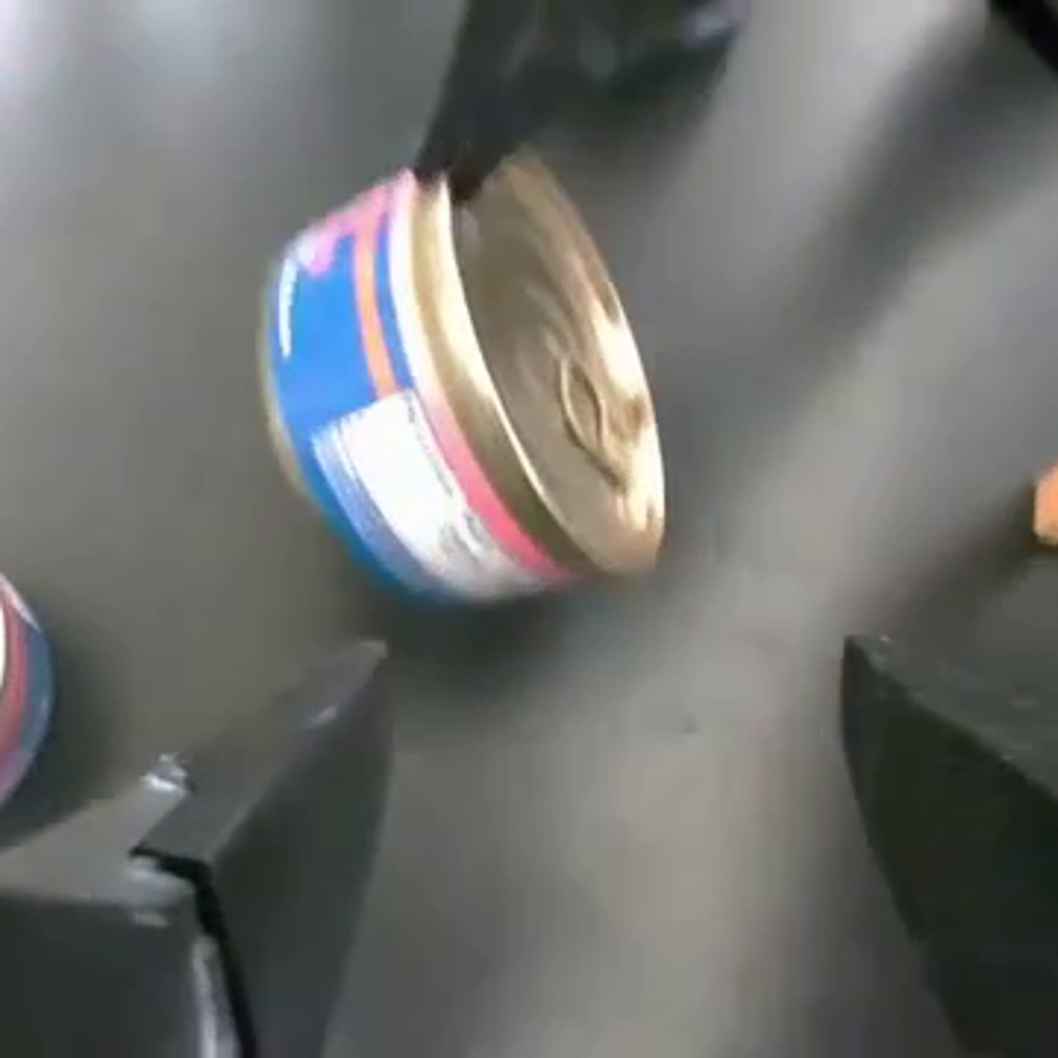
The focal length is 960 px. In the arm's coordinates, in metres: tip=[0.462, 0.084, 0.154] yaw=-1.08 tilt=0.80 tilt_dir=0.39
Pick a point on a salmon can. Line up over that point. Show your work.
Salmon can: at (451, 371)
Going straight down, the gripper lands at: (485, 850)
Offset right in the image ≈ -0.018 m
Offset up in the image ≈ 0.058 m
Image right, in the arm's axes = (cos(yaw), sin(yaw)) = (cos(-1.08), sin(-1.08)) = (0.471, -0.882)
Image up, in the arm's axes = (-sin(yaw), cos(yaw)) = (0.882, 0.471)
Move = offset right × image right + offset up × image up = -0.018 × (0.471, -0.882) + 0.058 × (0.882, 0.471) = (0.043, 0.043) m
New position = tip + move = (0.462, 0.084) + (0.043, 0.043) = (0.505, 0.127) m
Distance to move = √(0.043² + 0.043²) = 0.061 m
Lined up before moving (within 0.02 m)? 0.061 ≥ 0.02, so no
